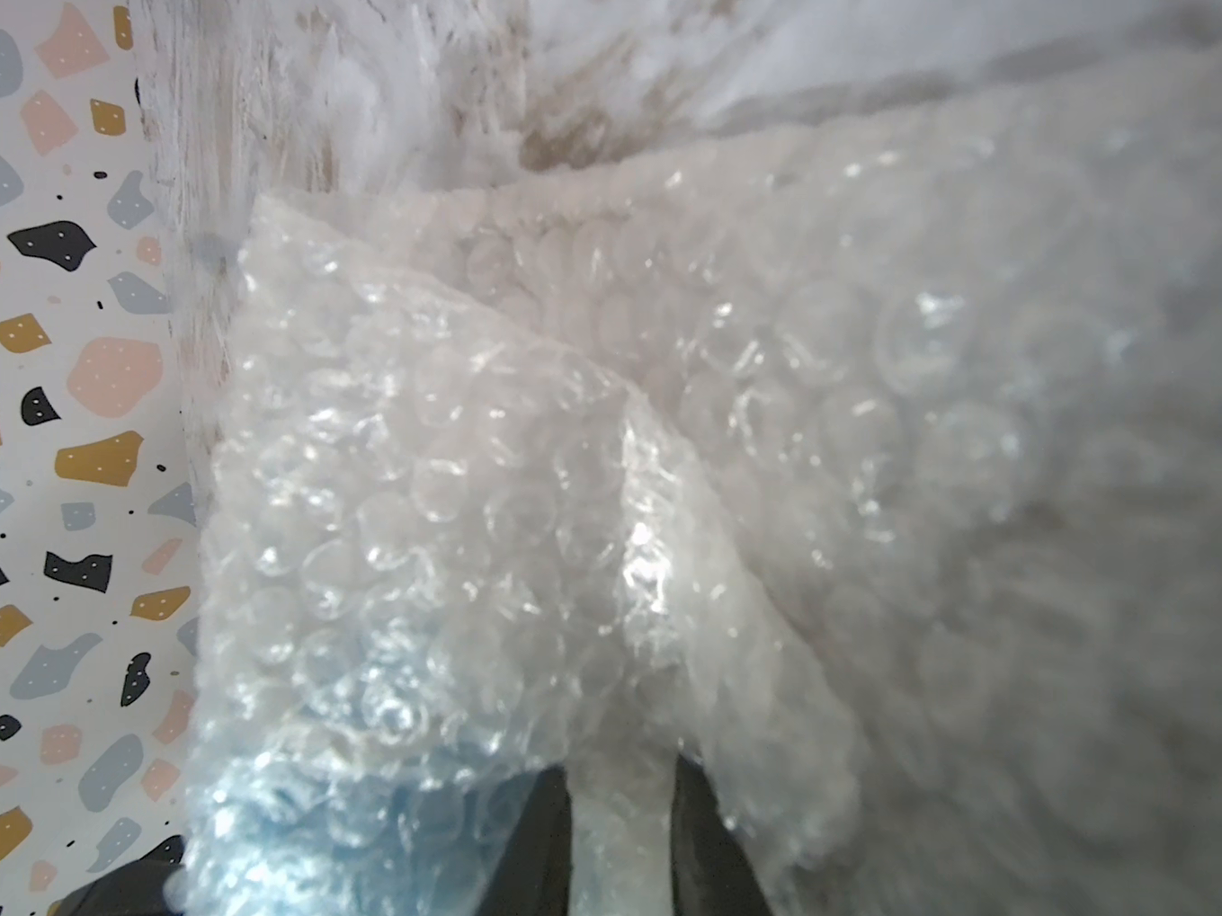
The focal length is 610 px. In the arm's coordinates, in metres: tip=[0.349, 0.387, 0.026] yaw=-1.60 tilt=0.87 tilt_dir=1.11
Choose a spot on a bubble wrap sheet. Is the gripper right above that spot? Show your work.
Bubble wrap sheet: at (926, 462)
Where the gripper would land: (663, 768)
Error right in the image ≈ 0.039 m
Error up in the image ≈ 0.053 m
Image right, in the arm's axes = (cos(yaw), sin(yaw)) = (cos(-1.60), sin(-1.60)) = (-0.029, -1.000)
Image up, in the arm's axes = (-sin(yaw), cos(yaw)) = (1.000, -0.029)
Move = error right * image right + error up * image up = 0.039 * (-0.029, -1.000) + 0.053 * (1.000, -0.029) = (0.052, -0.041) m
New position = tip + move = (0.349, 0.387) + (0.052, -0.041) = (0.401, 0.346) m
Length of the move = sqrt(0.052^2 + (-0.041)^2) = 0.066 m
Lined up (within 0.02 m)? 0.066 >= 0.02, so no
